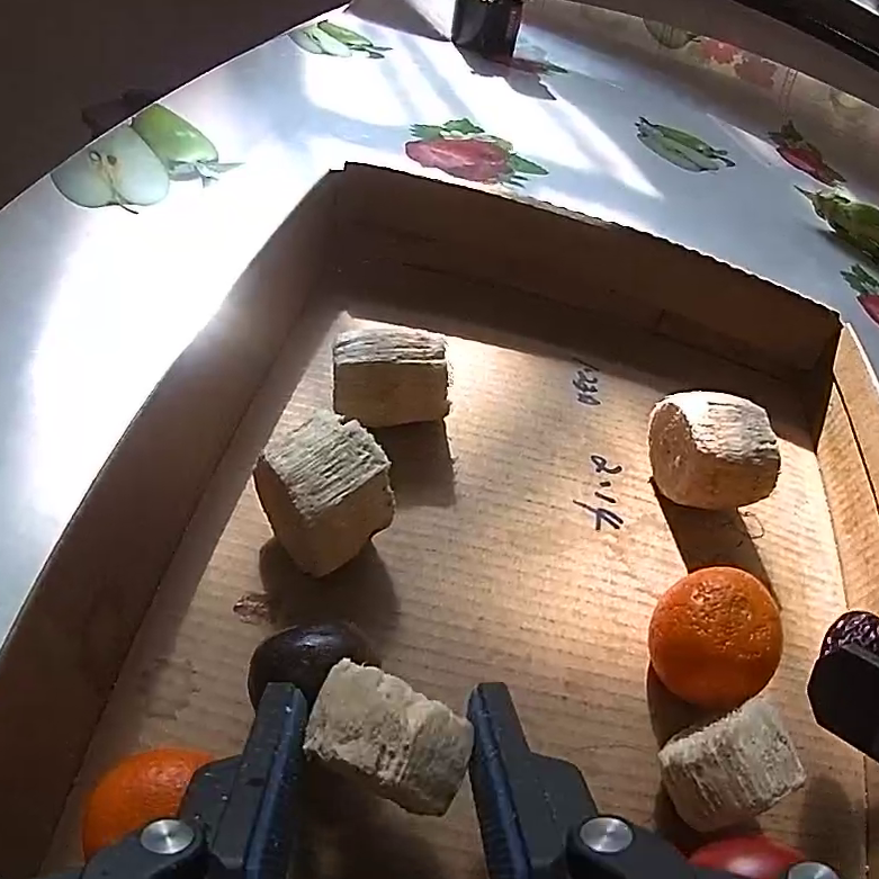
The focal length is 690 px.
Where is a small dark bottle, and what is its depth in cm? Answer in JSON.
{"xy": [487, 5], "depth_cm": 43.8}
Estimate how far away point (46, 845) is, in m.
0.117
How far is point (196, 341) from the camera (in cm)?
16.0
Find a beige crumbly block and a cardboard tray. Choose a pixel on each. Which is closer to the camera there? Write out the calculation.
Beige crumbly block: at (324, 472), depth: about 14.7 cm
Cardboard tray: at (568, 320), depth: about 23.7 cm
Compare the depths: 14.7 < 23.7
Closer to the camera: beige crumbly block
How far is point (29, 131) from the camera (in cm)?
129.4
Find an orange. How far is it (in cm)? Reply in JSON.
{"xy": [712, 635], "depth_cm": 13.7}
